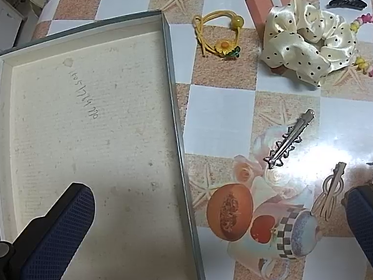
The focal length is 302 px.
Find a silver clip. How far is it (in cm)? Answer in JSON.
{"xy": [289, 144], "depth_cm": 27.2}
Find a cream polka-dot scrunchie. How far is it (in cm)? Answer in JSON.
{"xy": [306, 44], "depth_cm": 24.4}
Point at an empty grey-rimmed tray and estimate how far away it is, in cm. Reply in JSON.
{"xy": [171, 109], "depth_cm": 28.5}
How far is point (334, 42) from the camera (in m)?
0.276
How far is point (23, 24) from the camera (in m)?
1.008
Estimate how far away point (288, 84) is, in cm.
28.8
